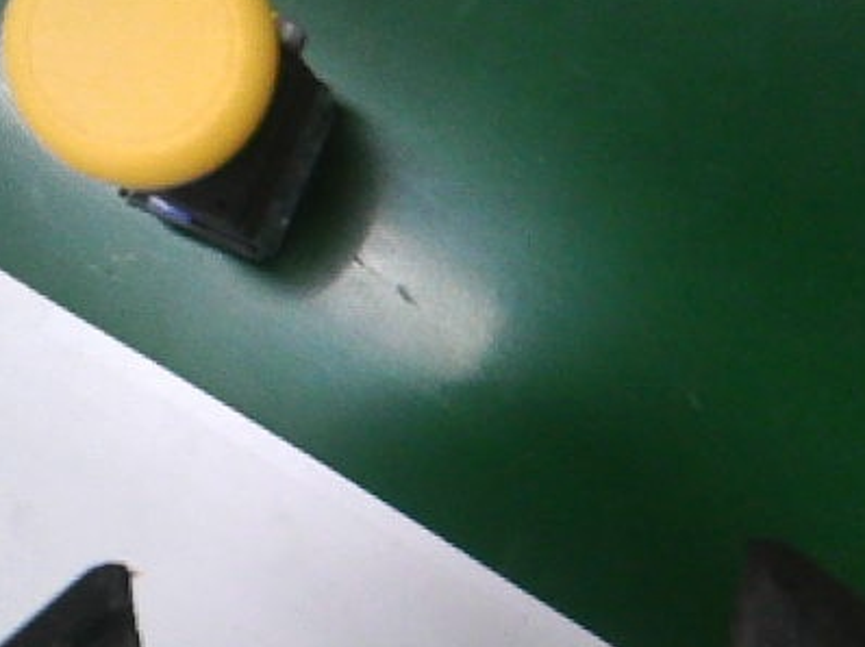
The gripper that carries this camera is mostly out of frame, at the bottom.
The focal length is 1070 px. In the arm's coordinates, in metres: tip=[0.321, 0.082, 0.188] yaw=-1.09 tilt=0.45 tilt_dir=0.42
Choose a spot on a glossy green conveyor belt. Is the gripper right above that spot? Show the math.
Glossy green conveyor belt: at (711, 237)
Spot straight below the gripper: (437, 542)
Offset right in the picture ≈ 0.058 m
Offset up in the picture ≈ 0.062 m
Picture right, in the arm's axes = (cos(yaw), sin(yaw)) = (cos(-1.09), sin(-1.09)) = (0.462, -0.887)
Picture up, in the arm's axes = (-sin(yaw), cos(yaw)) = (0.887, 0.462)
Move = offset right × picture right + offset up × picture up = 0.058 × (0.462, -0.887) + 0.062 × (0.887, 0.462) = (0.082, -0.023) m
Target = tip + move = (0.321, 0.082) + (0.082, -0.023) = (0.403, 0.059) m
Distance to move = √(0.082² + (-0.023)²) = 0.085 m
Lined up (within 0.02 m)? 0.085 ≥ 0.02, so no
